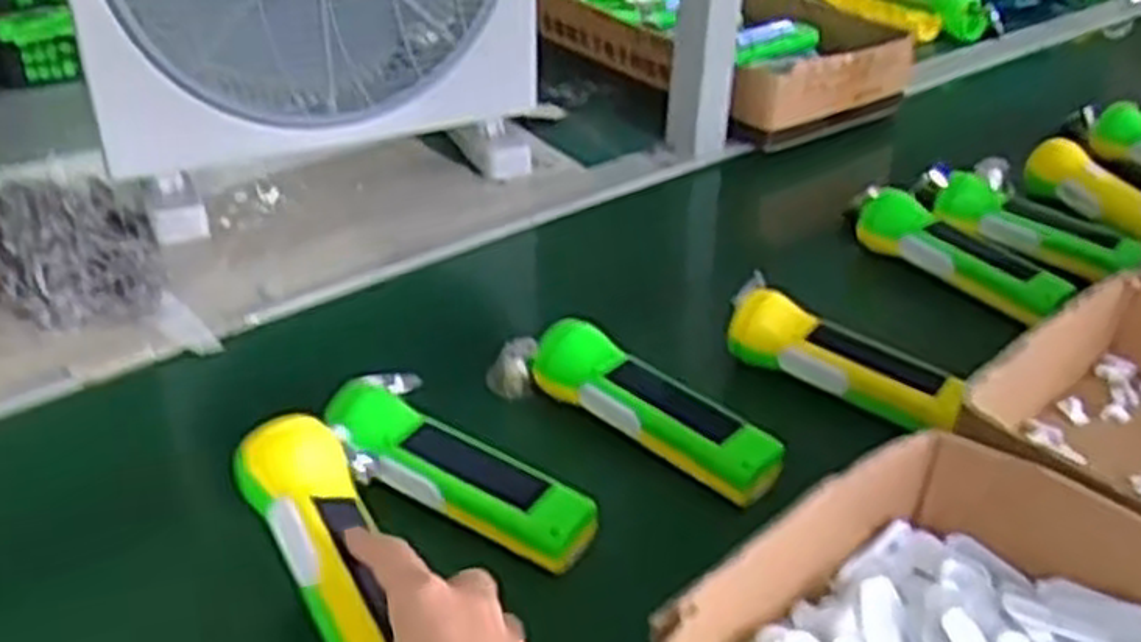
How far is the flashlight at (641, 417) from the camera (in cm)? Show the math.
Endpoints: (504, 342), (782, 470)
Actual size ≈ 19.2 cm
Size in the image = √((782 - 504)² + (470 - 342)²) = 306 px
Focal length ≈ 1120 px
Distance from the camera = focal length × actual size / size in the image = 1120 × 19.2 / 306 = 70.3 cm
